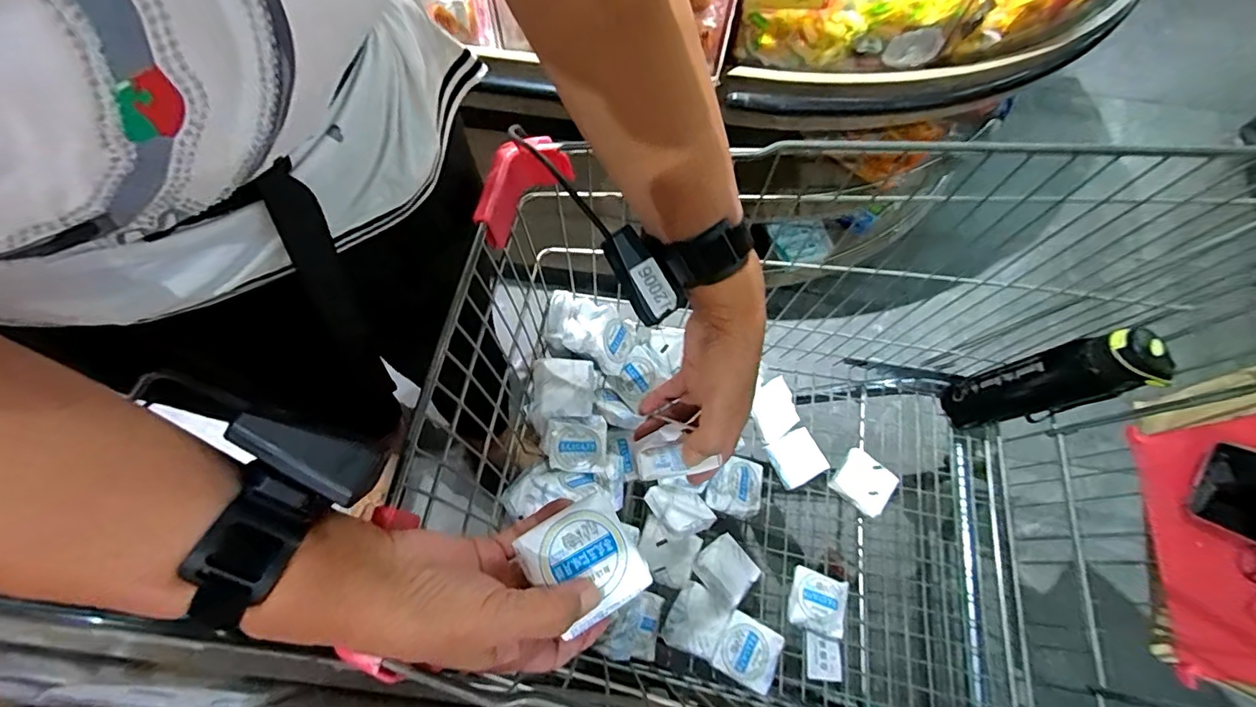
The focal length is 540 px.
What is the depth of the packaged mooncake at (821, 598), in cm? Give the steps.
Endpoints: (824, 574), (811, 631)
Real size ≈ 6.7 cm
Apparent size = √((824 − 811)² + (631 − 574)²) = 58 px
Depth = focal length × real size ÷ apparent size = 540 × 6.7 ÷ 58 = 62.4 cm
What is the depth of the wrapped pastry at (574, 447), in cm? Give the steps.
Endpoints: (541, 443), (606, 443)
Real size ≈ 7.4 cm
Apparent size = 606 − 541 = 65 px
Depth = focal length × real size ÷ apparent size = 540 × 7.4 ÷ 65 = 61.5 cm
